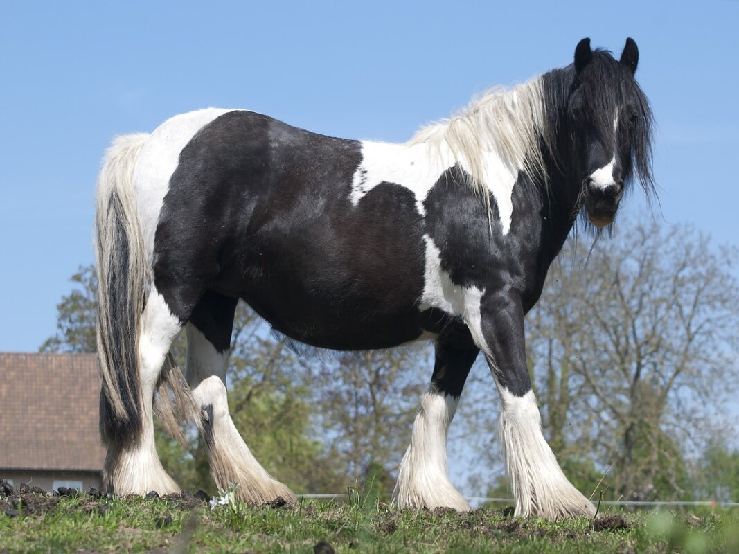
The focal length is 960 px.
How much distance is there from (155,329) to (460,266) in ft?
6.49

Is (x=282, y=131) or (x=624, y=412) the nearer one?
(x=282, y=131)

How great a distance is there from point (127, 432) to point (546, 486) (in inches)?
102

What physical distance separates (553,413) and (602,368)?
2573 mm

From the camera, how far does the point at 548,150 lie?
21.2 feet

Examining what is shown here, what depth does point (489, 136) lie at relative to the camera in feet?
21.4

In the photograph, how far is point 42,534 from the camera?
424cm

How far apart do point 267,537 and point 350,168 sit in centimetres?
277

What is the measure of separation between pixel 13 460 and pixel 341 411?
40.3ft

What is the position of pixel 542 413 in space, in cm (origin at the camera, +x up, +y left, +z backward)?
(-475, -601, -3333)

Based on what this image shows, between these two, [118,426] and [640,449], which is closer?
[118,426]

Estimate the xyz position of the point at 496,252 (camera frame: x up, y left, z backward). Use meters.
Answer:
(0.16, -0.81, -6.08)

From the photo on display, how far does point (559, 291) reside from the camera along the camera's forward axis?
106ft

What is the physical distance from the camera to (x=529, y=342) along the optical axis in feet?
106

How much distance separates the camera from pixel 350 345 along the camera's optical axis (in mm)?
6485

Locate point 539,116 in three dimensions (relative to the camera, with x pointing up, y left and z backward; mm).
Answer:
(1085, -1148, -6497)

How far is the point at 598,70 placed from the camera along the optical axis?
20.3 ft

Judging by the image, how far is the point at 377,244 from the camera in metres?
6.14

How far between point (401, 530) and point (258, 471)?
192cm

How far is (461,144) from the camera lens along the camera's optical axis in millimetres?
6440

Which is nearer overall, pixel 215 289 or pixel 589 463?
pixel 215 289
